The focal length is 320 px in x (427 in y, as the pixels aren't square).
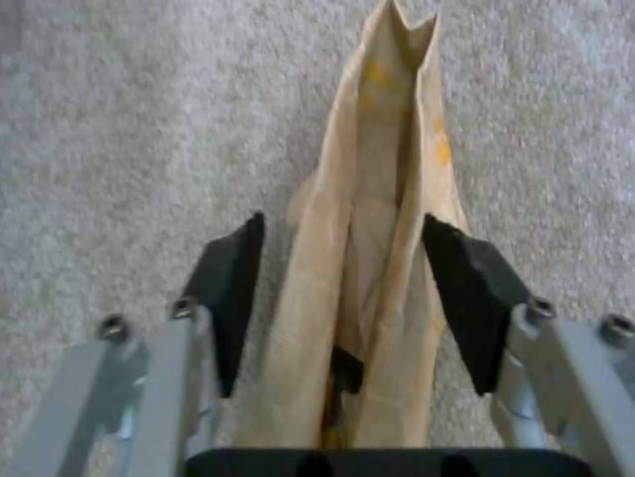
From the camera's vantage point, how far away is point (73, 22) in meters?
0.184

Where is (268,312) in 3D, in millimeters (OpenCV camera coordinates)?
(-25, 27, 161)

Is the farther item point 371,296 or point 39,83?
point 39,83

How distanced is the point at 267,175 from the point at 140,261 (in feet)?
0.232

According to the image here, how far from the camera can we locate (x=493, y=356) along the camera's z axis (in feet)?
0.285

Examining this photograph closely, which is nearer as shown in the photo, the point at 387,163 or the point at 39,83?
the point at 387,163

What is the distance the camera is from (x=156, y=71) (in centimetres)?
17.8

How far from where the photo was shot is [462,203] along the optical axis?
0.164m

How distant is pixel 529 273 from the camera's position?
0.158 meters

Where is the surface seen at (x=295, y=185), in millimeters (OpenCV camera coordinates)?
(-12, -21, 166)

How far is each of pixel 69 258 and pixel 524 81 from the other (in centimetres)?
25.0

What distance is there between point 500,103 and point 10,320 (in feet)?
0.860

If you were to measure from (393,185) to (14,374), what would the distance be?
188 millimetres

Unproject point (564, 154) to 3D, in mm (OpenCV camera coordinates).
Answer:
(131, -34, 170)

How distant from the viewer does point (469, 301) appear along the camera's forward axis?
0.098 meters

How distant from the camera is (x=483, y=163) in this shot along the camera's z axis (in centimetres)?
16.8

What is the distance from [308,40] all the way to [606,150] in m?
0.167

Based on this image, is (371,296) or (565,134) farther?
(565,134)

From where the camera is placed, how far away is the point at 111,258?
15.9 cm

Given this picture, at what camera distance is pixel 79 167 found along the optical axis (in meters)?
0.168

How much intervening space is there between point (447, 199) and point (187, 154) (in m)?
0.132
